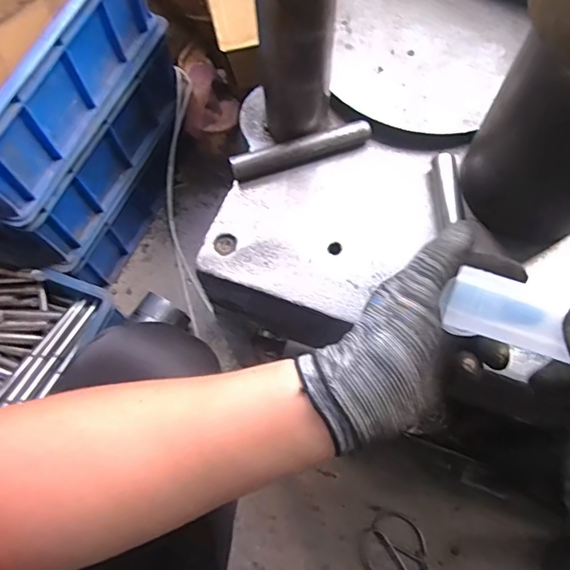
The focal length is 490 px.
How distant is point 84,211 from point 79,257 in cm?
7.5

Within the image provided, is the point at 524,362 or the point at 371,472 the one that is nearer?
the point at 524,362

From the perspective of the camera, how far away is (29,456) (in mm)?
293

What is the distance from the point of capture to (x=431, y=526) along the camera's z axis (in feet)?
2.532

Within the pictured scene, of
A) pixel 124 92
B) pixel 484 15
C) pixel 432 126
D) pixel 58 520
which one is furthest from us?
pixel 124 92

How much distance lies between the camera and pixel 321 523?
778 millimetres

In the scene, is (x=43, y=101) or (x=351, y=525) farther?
(x=351, y=525)

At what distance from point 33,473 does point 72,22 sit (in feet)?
1.794

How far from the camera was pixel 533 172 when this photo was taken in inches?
15.61

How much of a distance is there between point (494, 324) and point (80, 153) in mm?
615

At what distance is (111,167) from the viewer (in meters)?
0.816

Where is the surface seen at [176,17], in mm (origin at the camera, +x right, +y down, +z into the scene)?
(-200, -500, 913)

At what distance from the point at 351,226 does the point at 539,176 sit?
17.0 centimetres

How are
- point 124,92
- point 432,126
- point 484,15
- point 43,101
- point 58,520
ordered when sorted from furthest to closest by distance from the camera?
point 124,92 > point 43,101 > point 484,15 > point 432,126 > point 58,520

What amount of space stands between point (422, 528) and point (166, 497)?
609mm

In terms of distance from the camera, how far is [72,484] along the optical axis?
0.930ft

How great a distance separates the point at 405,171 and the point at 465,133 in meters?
0.071

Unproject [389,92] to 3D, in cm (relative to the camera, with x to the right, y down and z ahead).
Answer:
(10.9, -20.0, 49.2)

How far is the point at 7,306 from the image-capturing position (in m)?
0.789

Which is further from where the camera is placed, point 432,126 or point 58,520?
point 432,126

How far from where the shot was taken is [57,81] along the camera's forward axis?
0.630 metres

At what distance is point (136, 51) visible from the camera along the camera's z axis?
75.7 centimetres

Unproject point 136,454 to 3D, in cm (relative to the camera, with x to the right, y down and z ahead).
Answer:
(-8.3, 9.6, 28.9)
